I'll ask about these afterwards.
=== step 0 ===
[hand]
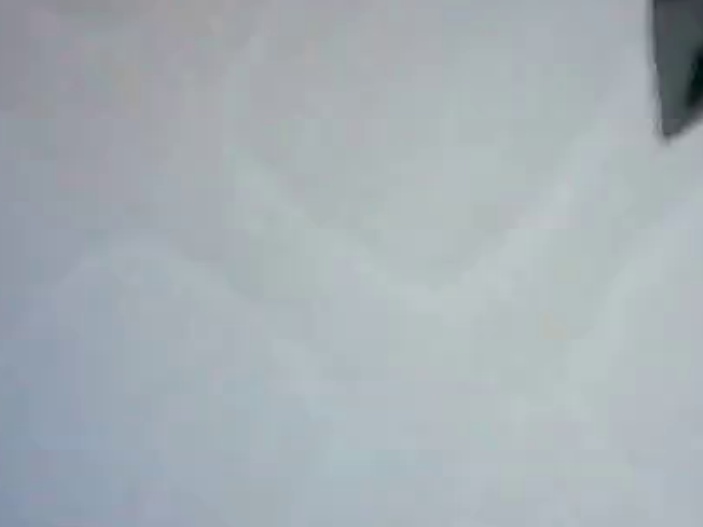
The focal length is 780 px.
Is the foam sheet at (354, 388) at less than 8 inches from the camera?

No

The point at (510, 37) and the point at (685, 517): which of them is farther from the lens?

The point at (685, 517)

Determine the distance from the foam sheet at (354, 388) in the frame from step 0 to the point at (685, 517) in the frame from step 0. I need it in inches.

Around 4.9 inches

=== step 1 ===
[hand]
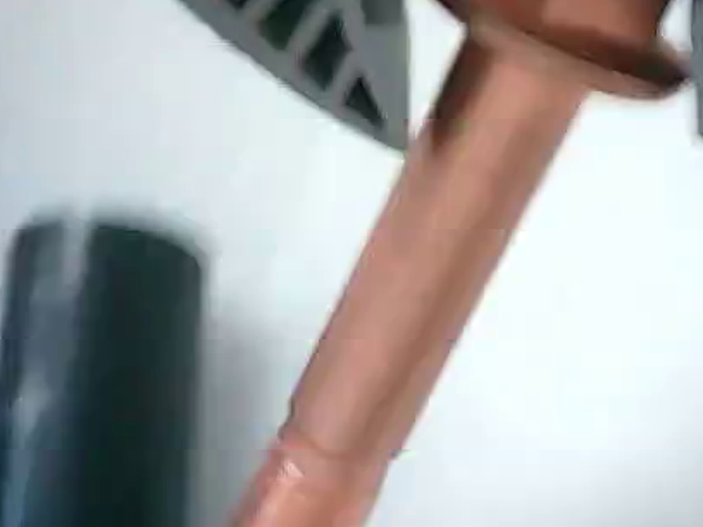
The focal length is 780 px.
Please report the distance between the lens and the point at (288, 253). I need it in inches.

Around 6.2 inches

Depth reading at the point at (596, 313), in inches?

Around 6.3 inches

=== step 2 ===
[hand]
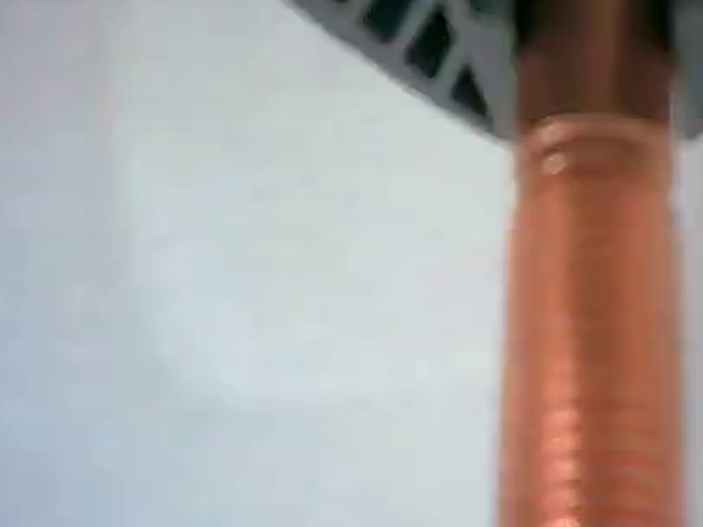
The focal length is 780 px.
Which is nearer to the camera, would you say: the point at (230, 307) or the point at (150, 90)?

The point at (150, 90)

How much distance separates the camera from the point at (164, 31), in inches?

Around 4.7 inches

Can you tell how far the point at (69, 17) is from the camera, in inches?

Around 4.7 inches

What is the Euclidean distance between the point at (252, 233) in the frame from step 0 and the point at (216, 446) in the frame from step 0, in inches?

Around 2.8 inches

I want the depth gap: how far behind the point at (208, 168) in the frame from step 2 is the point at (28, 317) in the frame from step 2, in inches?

Around 1.2 inches

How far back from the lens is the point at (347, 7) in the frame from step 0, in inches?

Around 8.8 inches

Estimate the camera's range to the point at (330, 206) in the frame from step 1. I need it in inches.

Around 6.0 inches

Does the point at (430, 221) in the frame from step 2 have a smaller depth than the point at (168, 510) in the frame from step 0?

Yes

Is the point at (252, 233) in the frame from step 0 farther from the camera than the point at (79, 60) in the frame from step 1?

Yes

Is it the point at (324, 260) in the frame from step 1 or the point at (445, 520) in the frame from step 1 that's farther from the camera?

The point at (445, 520) in the frame from step 1

